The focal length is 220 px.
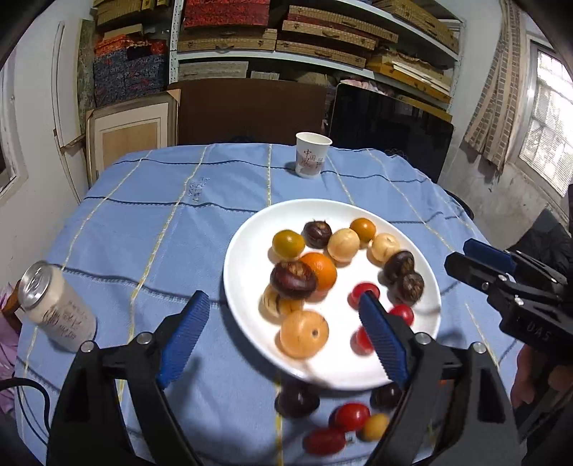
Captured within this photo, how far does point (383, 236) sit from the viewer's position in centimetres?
27.4

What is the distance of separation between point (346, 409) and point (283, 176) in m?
0.404

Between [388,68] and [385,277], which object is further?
[388,68]

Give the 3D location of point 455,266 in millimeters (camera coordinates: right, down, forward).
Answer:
(127, 22, 125)

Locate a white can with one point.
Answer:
(54, 305)

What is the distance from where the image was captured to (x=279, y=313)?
18.7cm

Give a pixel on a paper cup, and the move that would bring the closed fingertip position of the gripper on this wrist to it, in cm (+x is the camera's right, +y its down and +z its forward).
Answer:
[312, 155], offset (5.7, -19.2, 27.5)

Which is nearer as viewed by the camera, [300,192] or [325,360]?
[325,360]

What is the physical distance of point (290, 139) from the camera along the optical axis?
1201 millimetres

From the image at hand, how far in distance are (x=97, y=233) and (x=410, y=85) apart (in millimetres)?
1661

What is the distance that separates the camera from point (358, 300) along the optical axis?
0.218 metres

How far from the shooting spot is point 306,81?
1067 mm

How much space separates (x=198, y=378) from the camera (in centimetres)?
15.6

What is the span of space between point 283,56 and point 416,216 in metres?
1.104

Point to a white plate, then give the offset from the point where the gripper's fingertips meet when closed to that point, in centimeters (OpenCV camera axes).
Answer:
[244,287], offset (-3.9, 1.6, 8.4)

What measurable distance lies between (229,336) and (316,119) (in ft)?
4.130

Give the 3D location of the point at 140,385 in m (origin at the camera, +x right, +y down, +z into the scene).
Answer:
(-0.046, 0.048, 0.047)

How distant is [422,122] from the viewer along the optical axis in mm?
1116

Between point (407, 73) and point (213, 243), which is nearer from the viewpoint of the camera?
point (213, 243)

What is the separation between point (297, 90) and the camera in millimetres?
1038
